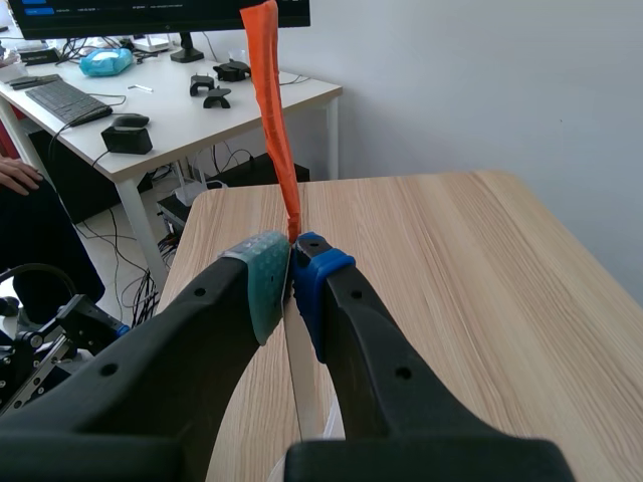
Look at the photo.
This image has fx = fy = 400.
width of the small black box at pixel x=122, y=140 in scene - 6 centimeters
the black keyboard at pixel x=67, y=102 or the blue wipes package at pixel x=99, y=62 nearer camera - The black keyboard
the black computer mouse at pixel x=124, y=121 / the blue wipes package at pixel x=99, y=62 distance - 63 centimeters
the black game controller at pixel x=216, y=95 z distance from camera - 107 centimeters
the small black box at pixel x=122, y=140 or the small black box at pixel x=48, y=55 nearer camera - The small black box at pixel x=122, y=140
